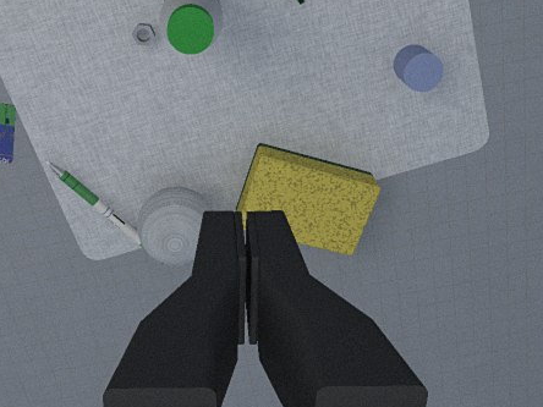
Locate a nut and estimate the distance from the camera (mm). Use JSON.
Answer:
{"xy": [141, 40], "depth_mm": 518}

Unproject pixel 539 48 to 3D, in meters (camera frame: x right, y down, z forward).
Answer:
(0.224, -0.131, 0.562)

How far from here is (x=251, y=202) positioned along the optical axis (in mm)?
561

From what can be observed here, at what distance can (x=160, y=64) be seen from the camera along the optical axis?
1.752 feet

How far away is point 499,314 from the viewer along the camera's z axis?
68.2 centimetres

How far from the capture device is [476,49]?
55.7 cm

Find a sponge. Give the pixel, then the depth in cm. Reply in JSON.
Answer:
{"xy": [311, 197], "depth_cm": 56.4}

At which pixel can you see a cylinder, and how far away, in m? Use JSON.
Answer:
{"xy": [418, 67], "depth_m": 0.526}

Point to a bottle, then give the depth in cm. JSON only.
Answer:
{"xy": [191, 14], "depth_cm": 40.2}

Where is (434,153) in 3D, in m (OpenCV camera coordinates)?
(0.145, -0.045, 0.595)

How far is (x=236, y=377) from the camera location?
27.02 inches

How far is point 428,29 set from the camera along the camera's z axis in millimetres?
545

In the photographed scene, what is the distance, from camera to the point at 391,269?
0.646 m

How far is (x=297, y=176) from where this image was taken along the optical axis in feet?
1.819

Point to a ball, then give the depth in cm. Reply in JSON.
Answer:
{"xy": [171, 225], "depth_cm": 52.9}
